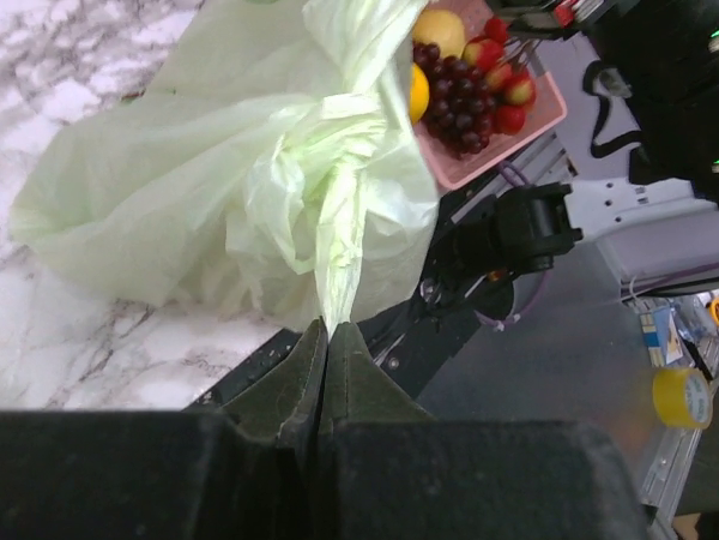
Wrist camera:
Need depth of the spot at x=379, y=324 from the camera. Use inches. 19.7 in, roughly.
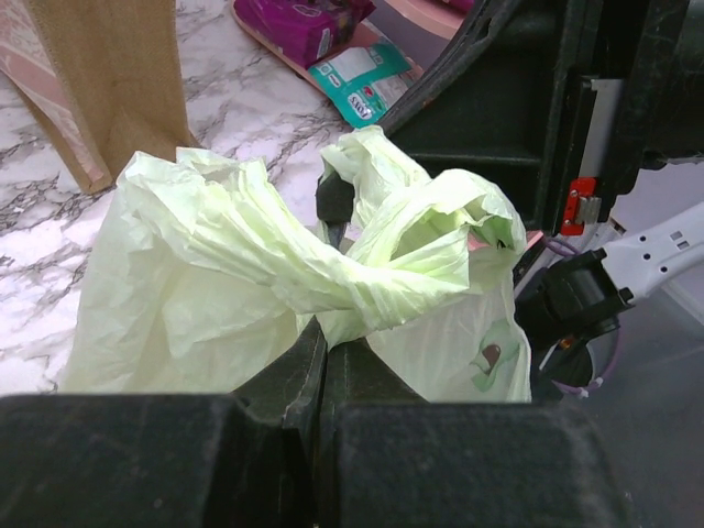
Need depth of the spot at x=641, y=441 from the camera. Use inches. 21.2 in, roughly.
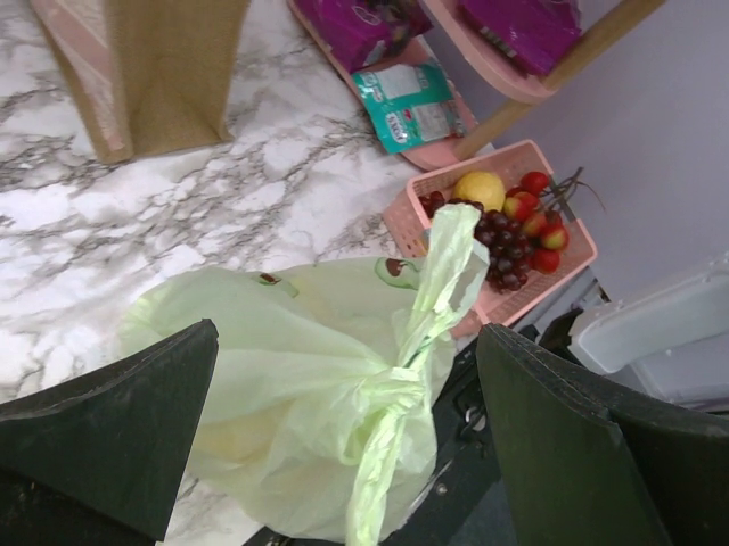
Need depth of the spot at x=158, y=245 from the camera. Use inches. 17.5 in, roughly.
